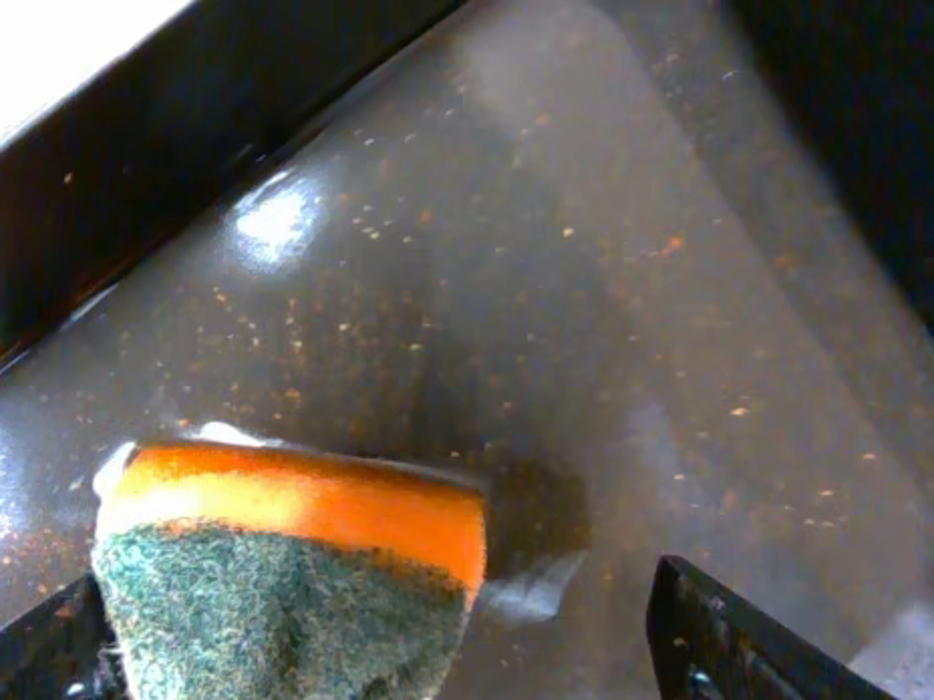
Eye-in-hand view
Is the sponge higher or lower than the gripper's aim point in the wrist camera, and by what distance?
0.012 m up.
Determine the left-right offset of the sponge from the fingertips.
0.013 m to the left.
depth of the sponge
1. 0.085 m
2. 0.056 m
1. 0.085 m
